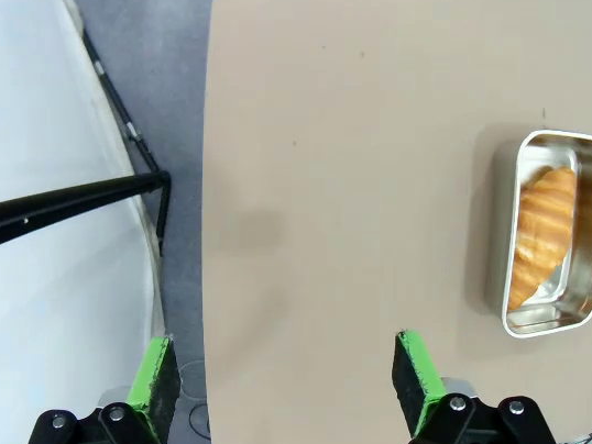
Calculate the distance from the spot at (289,390) to the spot at (309,354). Report lengths in centimetres.
4.7 centimeters

Calculate the distance from the spot at (272,192) to the spot at (413,163). Report lengths in centimetres.
12.5 centimeters

Calculate the distance from the spot at (177,23) to the spot at (86,208). Report lengths in centimetres.
73.7 centimeters

Tell me how far into the scene the spot at (309,354) sits, measured from the camera. Report lengths in centimetres.
36.7 centimeters

Which has more distance from the camera: the spot at (272,192) or the spot at (177,23)?
the spot at (177,23)

